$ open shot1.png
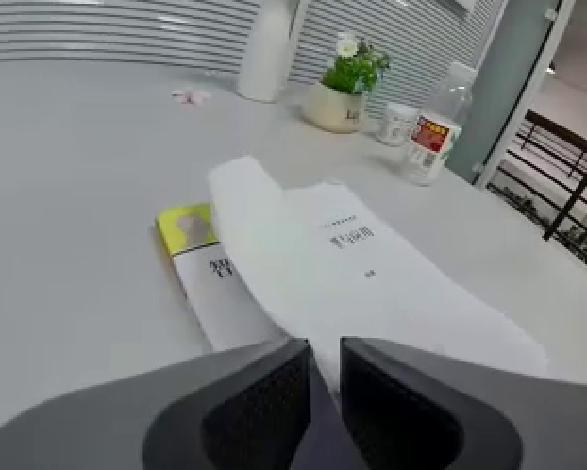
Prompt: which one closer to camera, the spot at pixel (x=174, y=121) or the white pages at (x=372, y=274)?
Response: white pages at (x=372, y=274)

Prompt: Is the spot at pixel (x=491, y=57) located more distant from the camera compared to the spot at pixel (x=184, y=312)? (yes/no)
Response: Yes.

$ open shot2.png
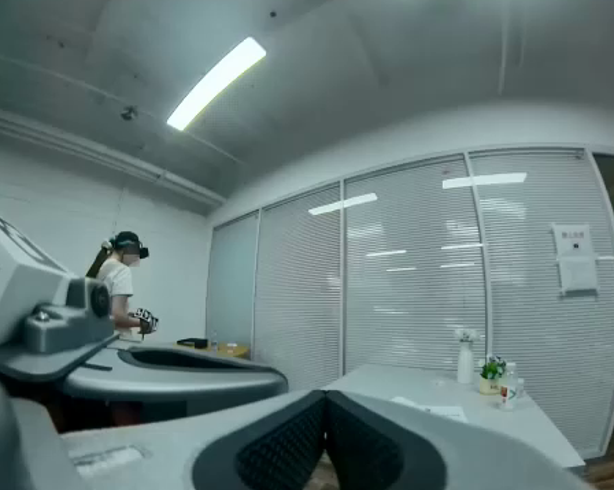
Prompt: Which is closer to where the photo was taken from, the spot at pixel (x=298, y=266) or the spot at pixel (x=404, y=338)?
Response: spot at pixel (x=404, y=338)

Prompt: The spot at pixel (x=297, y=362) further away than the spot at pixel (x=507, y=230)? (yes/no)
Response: Yes.

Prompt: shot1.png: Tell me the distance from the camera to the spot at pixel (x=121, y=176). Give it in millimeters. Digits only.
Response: 256

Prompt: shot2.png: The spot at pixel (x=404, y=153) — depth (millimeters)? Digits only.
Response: 1712

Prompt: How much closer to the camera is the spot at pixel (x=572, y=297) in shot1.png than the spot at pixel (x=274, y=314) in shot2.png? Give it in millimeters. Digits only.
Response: 1766

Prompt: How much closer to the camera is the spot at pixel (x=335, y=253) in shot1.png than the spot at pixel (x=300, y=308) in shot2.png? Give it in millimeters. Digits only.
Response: 1636

